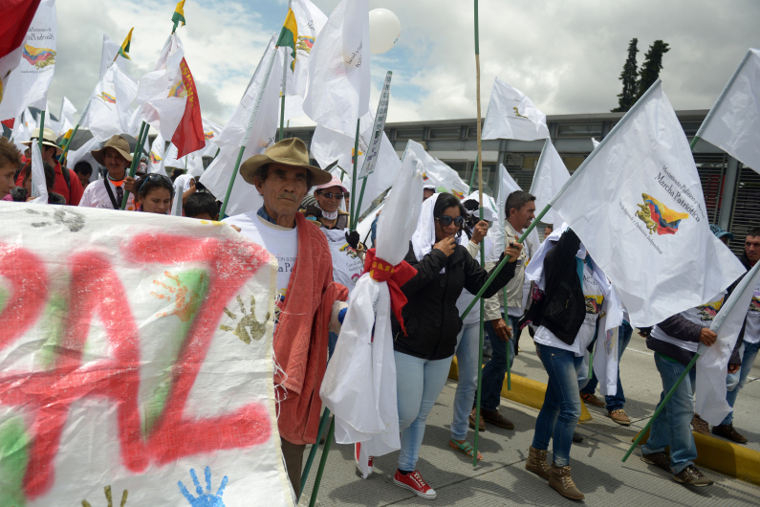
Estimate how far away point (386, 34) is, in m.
4.895
